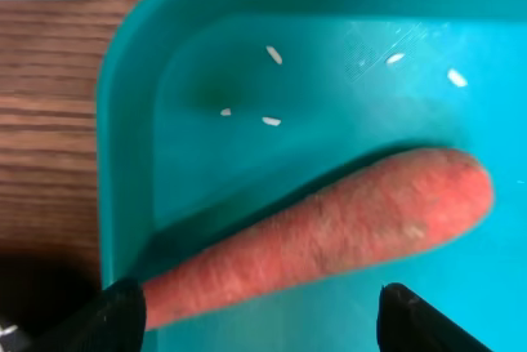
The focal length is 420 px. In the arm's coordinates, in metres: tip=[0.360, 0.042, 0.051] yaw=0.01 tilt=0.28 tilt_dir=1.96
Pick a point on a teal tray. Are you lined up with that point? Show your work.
Teal tray: pixel (128, 112)
Spot straight below the gripper: (269, 250)
Gap right in the image: about -0.047 m
Gap up in the image: about 0.038 m
Image right, in the arm's axes = (cos(yaw), sin(yaw)) = (cos(0.01), sin(0.01)) = (1.000, 0.010)
Image up, in the arm's axes = (-sin(yaw), cos(yaw)) = (-0.010, 1.000)
Move = gap right * image right + gap up * image up = -0.047 * (1.000, 0.010) + 0.038 * (-0.010, 1.000) = (-0.047, 0.038) m
Target = tip + move = (0.360, 0.042) + (-0.047, 0.038) = (0.313, 0.080) m
Distance to move = sqrt((-0.047)^2 + 0.038^2) = 0.060 m
Lined up (within 0.02 m)? 0.060 >= 0.02, so no
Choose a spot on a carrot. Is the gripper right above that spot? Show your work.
Carrot: pixel (339, 235)
Spot straight below the gripper: (269, 250)
Gap right in the image: about 0.020 m
Gap up in the image: about 0.007 m
Image right, in the arm's axes = (cos(yaw), sin(yaw)) = (cos(0.01), sin(0.01)) = (1.000, 0.010)
Image up, in the arm's axes = (-sin(yaw), cos(yaw)) = (-0.010, 1.000)
Move = gap right * image right + gap up * image up = 0.020 * (1.000, 0.010) + 0.007 * (-0.010, 1.000) = (0.020, 0.007) m
Target = tip + move = (0.360, 0.042) + (0.020, 0.007) = (0.380, 0.049) m
Distance to move = sqrt(0.020^2 + 0.007^2) = 0.021 m
Lined up (within 0.02 m)? 0.021 >= 0.02, so no
